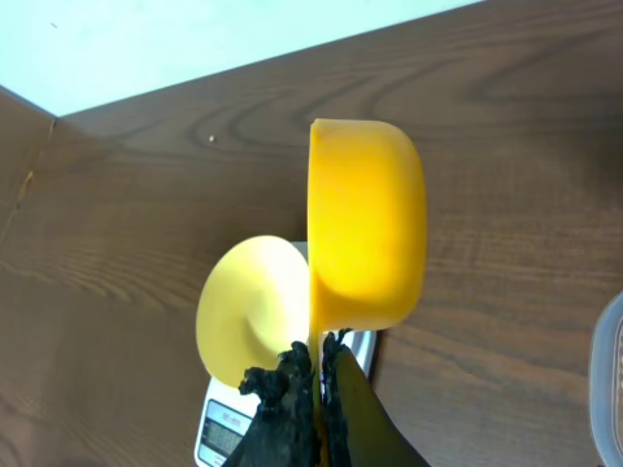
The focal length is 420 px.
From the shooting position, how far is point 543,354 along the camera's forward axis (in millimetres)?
281

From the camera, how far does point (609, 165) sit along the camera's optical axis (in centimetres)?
29.8

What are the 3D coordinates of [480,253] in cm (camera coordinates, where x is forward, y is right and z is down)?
(32.6, 13.0, 1.5)

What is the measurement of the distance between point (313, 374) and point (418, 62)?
40.5cm

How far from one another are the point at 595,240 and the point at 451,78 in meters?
0.194

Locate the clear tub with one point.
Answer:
[606, 378]

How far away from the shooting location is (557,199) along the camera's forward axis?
1.015 feet

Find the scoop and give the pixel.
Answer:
(364, 221)

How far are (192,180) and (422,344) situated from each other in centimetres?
37.3

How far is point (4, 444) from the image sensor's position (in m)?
0.595

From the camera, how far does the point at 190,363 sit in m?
0.451

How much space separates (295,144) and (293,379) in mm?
415

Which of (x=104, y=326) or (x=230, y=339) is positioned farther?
(x=104, y=326)

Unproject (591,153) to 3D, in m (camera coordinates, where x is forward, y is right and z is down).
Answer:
(0.307, 0.203, -0.058)

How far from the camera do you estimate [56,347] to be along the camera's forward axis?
0.608 metres

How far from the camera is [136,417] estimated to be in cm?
46.8

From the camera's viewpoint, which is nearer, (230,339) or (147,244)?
(230,339)

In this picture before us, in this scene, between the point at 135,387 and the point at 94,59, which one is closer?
the point at 135,387

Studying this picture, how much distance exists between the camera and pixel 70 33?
24.08 inches
